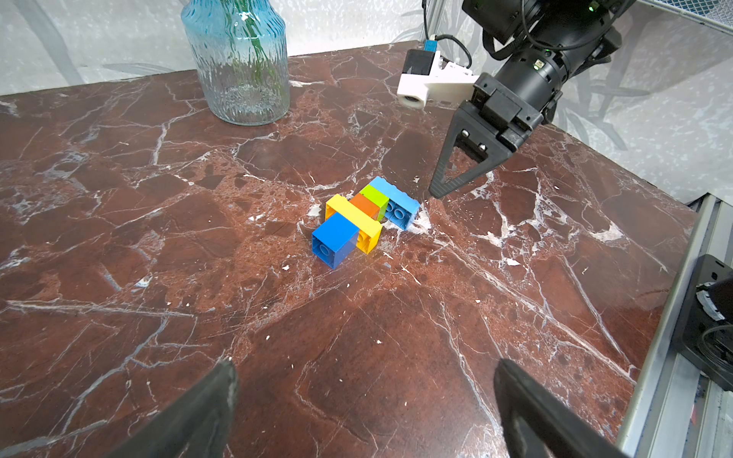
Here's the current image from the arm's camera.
fingertip closer (the lime green brick at pixel (370, 193) or the short blue brick at pixel (337, 234)): short blue brick
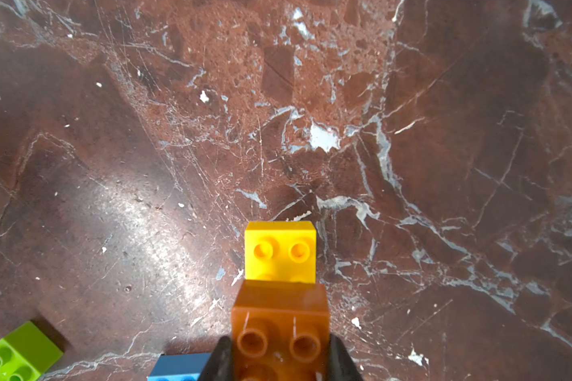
fingertip closer (the small lime green brick at pixel (24, 354) or the yellow brick at pixel (279, 242)): yellow brick
